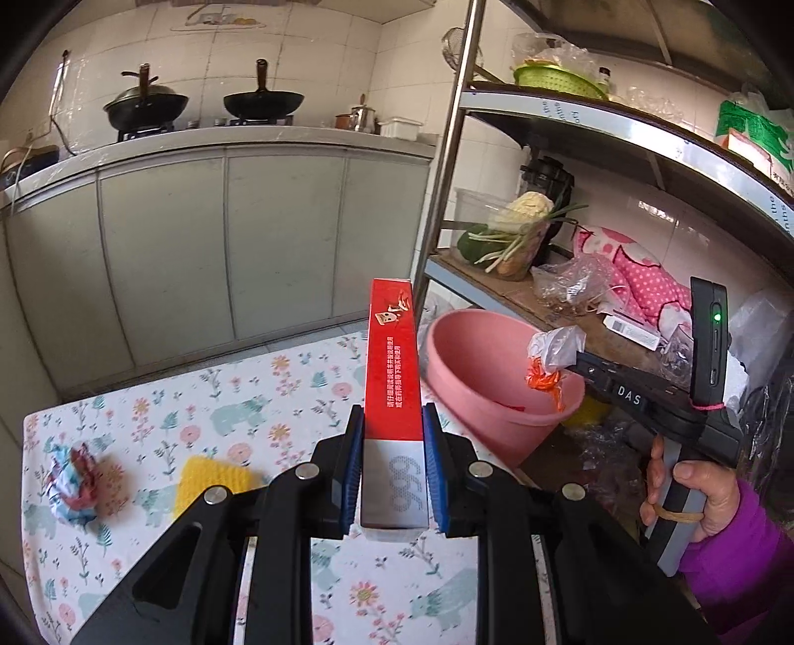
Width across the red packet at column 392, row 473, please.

23 mm

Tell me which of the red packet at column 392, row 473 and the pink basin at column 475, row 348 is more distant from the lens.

the pink basin

